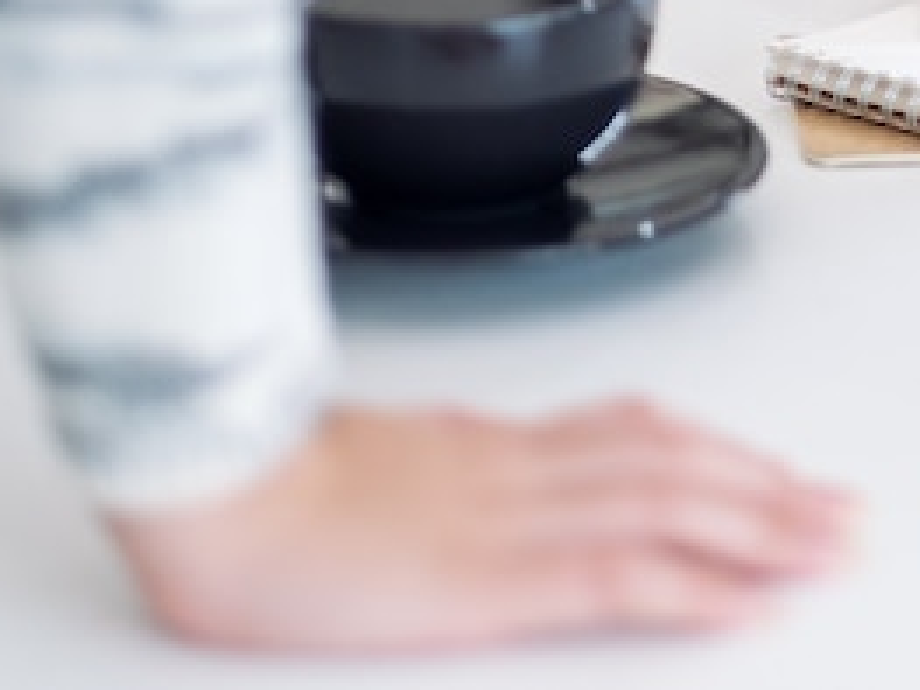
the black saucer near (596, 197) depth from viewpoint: 132.5cm
